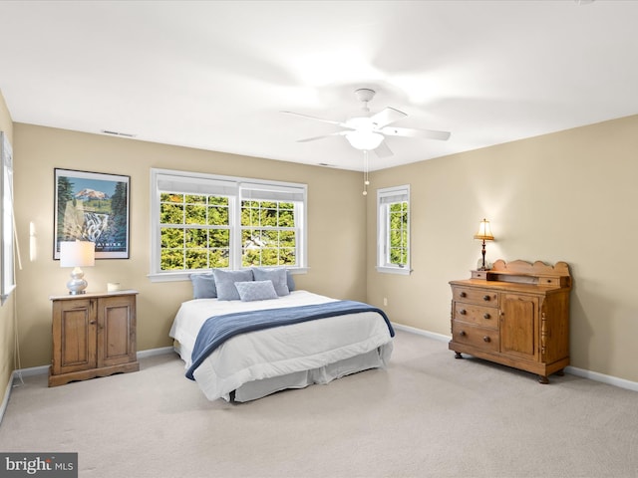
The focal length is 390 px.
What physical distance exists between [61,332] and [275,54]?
10.7ft

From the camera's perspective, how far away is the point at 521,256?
177 inches

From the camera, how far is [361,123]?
3002 mm

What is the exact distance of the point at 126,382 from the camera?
12.3ft

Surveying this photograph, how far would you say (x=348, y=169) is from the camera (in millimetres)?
6449

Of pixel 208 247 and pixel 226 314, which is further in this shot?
pixel 208 247

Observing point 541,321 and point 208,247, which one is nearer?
point 541,321

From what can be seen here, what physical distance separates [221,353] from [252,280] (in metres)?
1.81

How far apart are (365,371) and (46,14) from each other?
384 centimetres

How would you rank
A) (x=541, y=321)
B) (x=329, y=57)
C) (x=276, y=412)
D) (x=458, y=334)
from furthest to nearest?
(x=458, y=334)
(x=541, y=321)
(x=276, y=412)
(x=329, y=57)

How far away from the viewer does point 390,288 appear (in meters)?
6.23

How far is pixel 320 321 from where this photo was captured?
3805mm

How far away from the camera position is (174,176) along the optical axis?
4844mm

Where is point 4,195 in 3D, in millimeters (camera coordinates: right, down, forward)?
(-2587, -357, 3168)

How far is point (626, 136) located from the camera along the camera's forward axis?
3672 mm

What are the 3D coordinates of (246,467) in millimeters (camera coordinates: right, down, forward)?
(-444, 1406, 2367)

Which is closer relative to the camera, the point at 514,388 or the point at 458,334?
the point at 514,388

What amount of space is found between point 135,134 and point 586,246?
500 cm

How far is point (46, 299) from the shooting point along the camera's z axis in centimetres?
404

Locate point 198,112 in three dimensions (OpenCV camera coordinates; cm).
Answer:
(-112, -118, 358)

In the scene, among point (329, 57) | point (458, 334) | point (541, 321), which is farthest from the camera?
point (458, 334)

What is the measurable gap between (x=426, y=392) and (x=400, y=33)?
9.68 feet

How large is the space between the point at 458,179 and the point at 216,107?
3.32 meters
